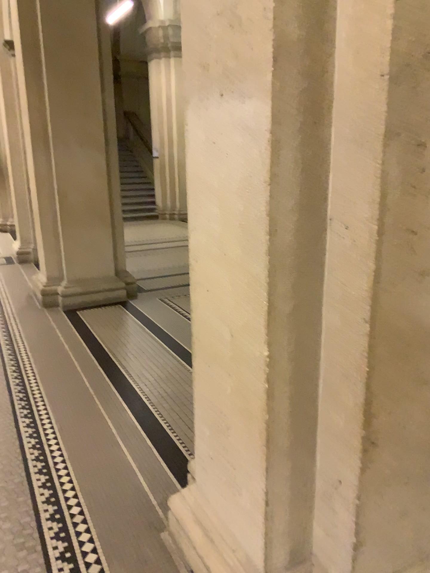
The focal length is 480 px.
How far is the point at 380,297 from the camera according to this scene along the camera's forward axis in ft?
4.00

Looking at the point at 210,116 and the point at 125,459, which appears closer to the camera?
the point at 210,116

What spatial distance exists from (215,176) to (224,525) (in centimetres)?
122

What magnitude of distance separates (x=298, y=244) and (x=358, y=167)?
0.80 feet

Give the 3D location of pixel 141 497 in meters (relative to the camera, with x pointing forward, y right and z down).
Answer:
(2.27, -0.35, 1.03)

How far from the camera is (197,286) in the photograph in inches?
66.1

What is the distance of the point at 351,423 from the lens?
1306 mm

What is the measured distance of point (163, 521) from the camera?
2104mm

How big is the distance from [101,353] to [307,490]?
109 inches

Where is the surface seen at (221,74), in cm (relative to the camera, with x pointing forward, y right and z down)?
(132, 2, -57)

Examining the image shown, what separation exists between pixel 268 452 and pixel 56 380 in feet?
8.14

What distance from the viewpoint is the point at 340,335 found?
130 cm

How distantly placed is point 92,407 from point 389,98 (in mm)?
2664

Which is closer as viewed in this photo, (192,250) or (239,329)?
(239,329)

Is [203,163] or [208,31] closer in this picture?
[208,31]

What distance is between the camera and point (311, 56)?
1.16 metres

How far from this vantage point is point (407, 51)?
1.07m

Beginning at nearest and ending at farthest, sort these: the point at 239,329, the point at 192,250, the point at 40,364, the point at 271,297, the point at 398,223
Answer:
the point at 398,223
the point at 271,297
the point at 239,329
the point at 192,250
the point at 40,364

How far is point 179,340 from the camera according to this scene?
4270 mm

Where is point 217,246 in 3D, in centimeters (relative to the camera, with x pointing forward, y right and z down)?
(149, 1, -11)

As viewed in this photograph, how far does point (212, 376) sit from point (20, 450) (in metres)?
1.61

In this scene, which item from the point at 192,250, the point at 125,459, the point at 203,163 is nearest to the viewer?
the point at 203,163

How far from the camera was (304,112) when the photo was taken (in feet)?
3.90
